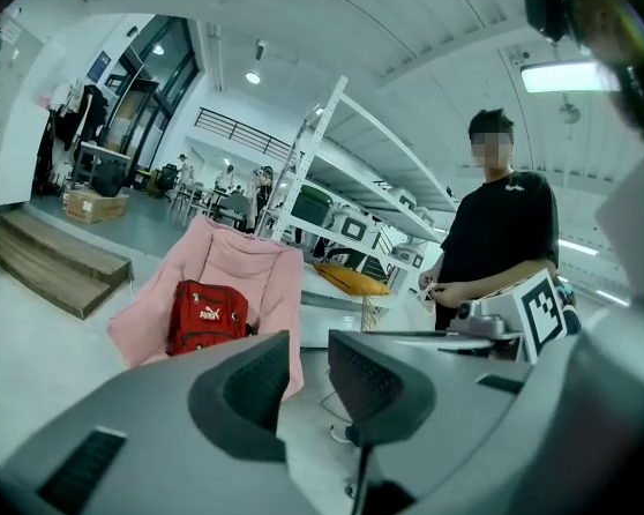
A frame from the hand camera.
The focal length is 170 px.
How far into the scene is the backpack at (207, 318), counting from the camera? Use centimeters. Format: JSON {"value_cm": 52.4}
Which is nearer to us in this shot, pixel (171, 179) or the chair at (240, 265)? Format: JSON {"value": "chair at (240, 265)"}
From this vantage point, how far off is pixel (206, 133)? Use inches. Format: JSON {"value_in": 152.8}
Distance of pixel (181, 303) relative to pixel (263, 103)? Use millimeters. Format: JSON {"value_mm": 6558}
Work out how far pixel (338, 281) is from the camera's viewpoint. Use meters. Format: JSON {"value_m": 1.282}
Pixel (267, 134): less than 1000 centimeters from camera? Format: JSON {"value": true}
